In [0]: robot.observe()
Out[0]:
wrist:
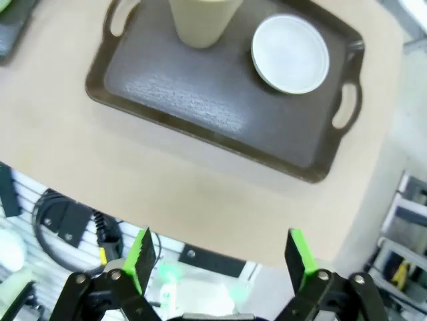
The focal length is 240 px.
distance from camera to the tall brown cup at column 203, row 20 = 22.1 cm
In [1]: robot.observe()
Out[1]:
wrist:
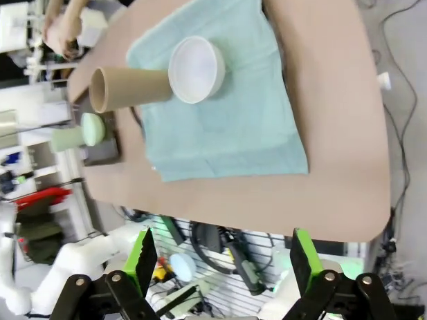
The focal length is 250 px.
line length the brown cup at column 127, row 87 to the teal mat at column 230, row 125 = 19.8 cm
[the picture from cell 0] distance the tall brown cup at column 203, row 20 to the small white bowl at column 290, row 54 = 17.6 cm
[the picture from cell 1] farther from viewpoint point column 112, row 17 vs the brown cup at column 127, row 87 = Point column 112, row 17
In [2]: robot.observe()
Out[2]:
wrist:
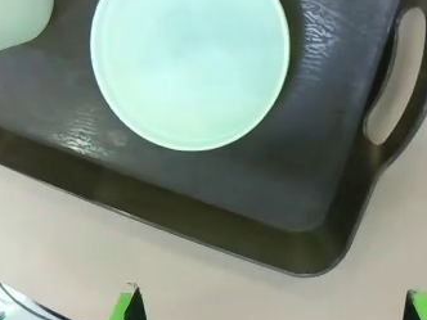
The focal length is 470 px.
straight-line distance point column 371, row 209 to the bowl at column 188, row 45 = 16.0 cm
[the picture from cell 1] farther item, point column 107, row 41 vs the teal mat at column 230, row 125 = Point column 107, row 41
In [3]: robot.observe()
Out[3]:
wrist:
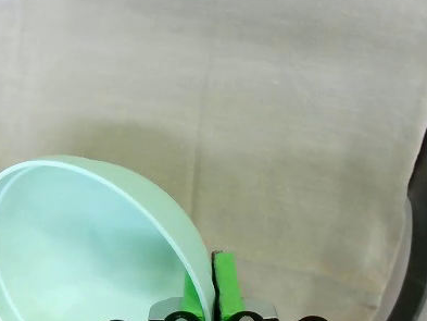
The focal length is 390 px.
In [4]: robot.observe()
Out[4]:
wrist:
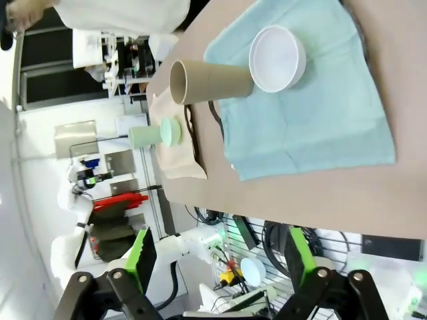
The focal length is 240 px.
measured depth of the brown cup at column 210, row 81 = 42.3 cm
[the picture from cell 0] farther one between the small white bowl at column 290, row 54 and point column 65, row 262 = Point column 65, row 262
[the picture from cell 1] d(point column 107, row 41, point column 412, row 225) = 151.6 cm
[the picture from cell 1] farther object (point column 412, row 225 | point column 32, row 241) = Point column 32, row 241
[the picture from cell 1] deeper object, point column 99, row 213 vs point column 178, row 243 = Point column 99, row 213
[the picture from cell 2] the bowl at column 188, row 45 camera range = 27.8 cm
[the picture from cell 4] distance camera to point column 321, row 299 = 8.3 cm
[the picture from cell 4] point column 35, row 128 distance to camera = 350.7 cm
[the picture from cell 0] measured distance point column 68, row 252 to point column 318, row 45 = 66.3 cm
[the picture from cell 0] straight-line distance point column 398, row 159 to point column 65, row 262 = 198.9 cm
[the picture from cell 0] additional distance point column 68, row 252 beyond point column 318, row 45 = 19.3 cm
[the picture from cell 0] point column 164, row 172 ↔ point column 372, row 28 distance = 48.3 cm
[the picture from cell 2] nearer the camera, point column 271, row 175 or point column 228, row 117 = Point column 228, row 117
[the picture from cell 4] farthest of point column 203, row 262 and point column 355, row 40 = Point column 203, row 262
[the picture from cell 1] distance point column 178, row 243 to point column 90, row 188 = 51.8 cm
